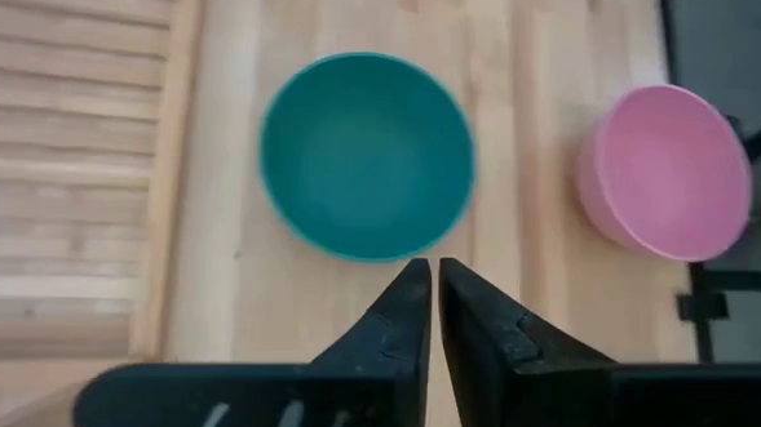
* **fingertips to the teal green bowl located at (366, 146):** 24.6 cm
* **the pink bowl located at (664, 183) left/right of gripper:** right
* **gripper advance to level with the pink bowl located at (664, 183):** 30.5 cm
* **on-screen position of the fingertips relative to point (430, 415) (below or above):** above
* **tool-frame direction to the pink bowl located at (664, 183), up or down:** down
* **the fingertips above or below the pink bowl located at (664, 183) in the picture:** below
